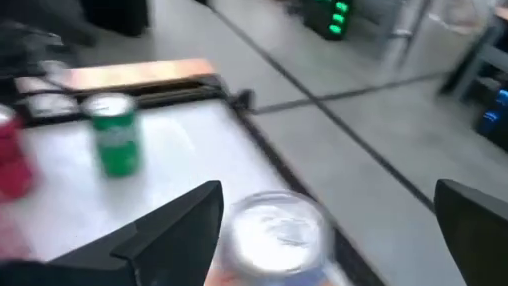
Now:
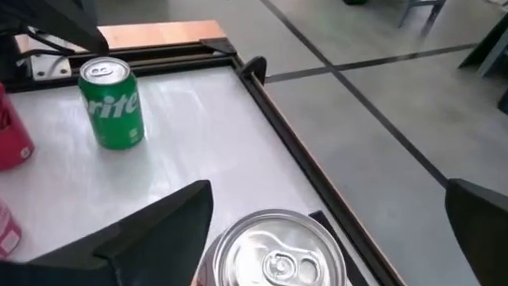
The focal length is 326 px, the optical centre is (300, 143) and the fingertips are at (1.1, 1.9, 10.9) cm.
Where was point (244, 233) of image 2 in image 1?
[253, 210]
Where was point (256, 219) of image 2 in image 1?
[262, 198]
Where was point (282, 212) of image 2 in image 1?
[283, 193]
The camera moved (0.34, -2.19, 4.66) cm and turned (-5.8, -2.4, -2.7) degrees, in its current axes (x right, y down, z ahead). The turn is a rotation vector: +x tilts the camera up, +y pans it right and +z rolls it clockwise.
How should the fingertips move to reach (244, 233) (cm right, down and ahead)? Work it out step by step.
Match in image 1: (253, 210)
Lens distortion: small
Corrected for the turn = (253, 210) rotated by (5.8, 2.4, 2.7) degrees = (265, 174)
Shift in y = 174 − 233 = -59 px
Pixels from centre = 174 − 143 = 31 px
Depth = (focal length × move down − pixels from centre × move ahead) / shift = (326 × (-2.19) − 31 × 4.66) / (-59) = (-713.94 − 144.46) / (-59) = -858.4 / (-59) = 14.5 cm
Right of the camera = (x − centre x) × depth / focal length = (244 − 300) × 14.5 / 326 = -2.5 cm
Down from the camera = (y − centre y) × depth / focal length = (233 − 143) × 14.5 / 326 = 4.0 cm
Offset = (right, down, depth) − fingertips = (-2.5, 4.0, 14.5) − (1.1, 1.9, 10.9) = (-3.6, 2.1, 3.6) cm
If I closed now, would that point be between the fingertips? no
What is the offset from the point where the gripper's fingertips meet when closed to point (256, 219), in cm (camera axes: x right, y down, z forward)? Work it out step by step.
Match in image 1: (262, 198)
Lens distortion: small
Corrected for the turn = (262, 198) rotated by (5.8, 2.4, 2.7) degrees = (274, 163)
Shift in y = 163 − 219 = -56 px
Pixels from centre = 163 − 143 = 20 px
Depth = (focal length × move down − pixels from centre × move ahead) / shift = (326 × (-2.19) − 20 × 4.66) / (-56) = (-713.94 − 93.2) / (-56) = -807.14 / (-56) = 14.4 cm
Right of the camera = (x − centre x) × depth / focal length = (256 − 300) × 14.4 / 326 = -1.9 cm
Down from the camera = (y − centre y) × depth / focal length = (219 − 143) × 14.4 / 326 = 3.4 cm
Offset = (right, down, depth) − fingertips = (-1.9, 3.4, 14.4) − (1.1, 1.9, 10.9) = (-3.0, 1.5, 3.5) cm
If I closed now, would that point be between the fingertips? no
